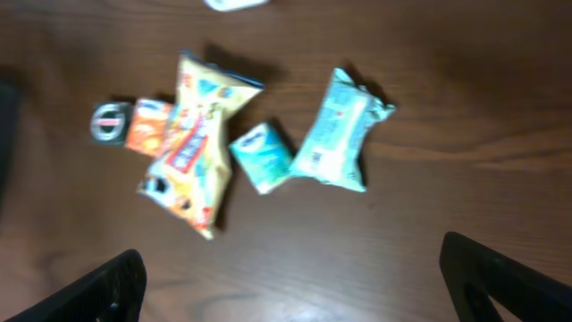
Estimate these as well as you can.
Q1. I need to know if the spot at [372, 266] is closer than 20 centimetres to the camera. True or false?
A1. false

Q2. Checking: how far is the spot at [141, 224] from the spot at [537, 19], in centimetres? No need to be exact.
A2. roughly 54 centimetres

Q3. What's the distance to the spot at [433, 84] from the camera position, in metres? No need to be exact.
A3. roughly 0.32 metres

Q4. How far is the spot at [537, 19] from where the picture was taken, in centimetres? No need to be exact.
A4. roughly 30 centimetres

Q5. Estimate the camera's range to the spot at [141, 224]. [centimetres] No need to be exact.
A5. roughly 42 centimetres

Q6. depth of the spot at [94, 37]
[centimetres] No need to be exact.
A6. roughly 49 centimetres

